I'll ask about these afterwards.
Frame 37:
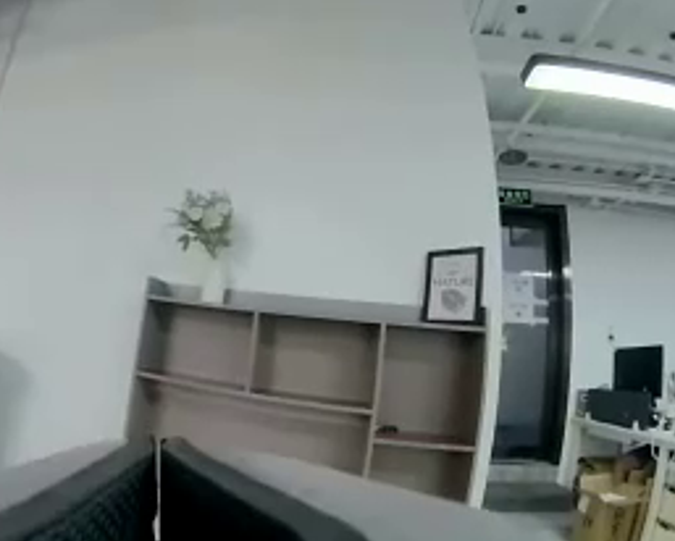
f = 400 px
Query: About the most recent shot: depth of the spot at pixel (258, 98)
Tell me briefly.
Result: Depth: 131.5 centimeters.
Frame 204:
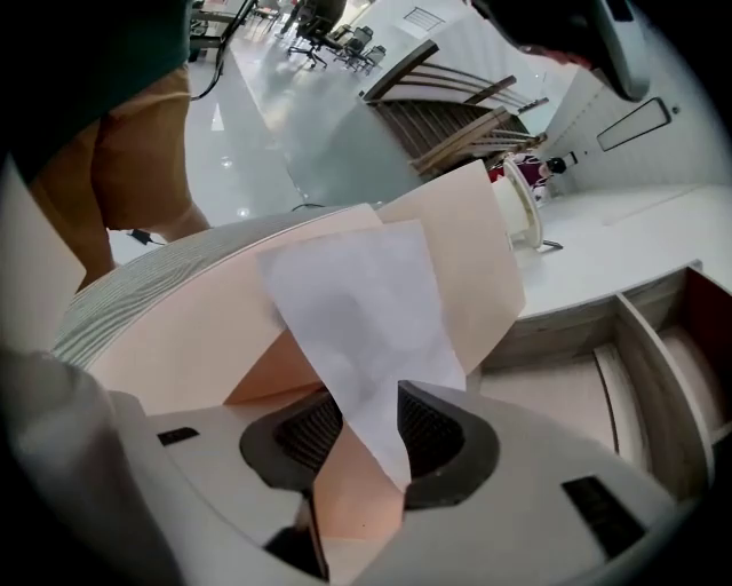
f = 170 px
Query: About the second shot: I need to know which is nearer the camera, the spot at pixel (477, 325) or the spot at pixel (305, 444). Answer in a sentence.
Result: The nearer one is the spot at pixel (305, 444).
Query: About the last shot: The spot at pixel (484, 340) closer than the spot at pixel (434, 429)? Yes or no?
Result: No
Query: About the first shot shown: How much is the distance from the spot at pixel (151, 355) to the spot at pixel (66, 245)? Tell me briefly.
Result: About 55.0 centimeters apart.
